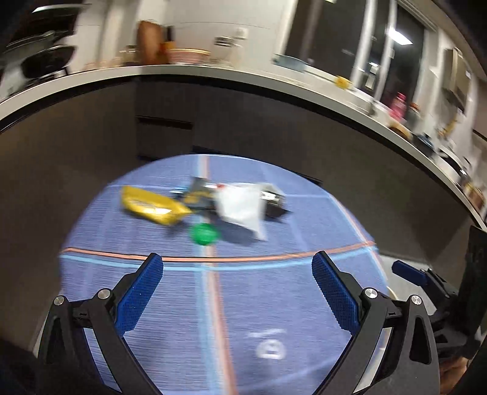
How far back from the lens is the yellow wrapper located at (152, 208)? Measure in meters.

0.255 m

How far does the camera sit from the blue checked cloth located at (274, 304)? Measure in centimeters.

20.2 cm

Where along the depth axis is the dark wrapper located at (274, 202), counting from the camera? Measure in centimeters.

31.2 cm

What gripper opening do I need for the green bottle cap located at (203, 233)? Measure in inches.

1.5 in

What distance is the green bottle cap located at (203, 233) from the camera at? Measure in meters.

0.259 m

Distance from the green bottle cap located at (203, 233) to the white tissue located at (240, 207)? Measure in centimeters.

6.5 cm

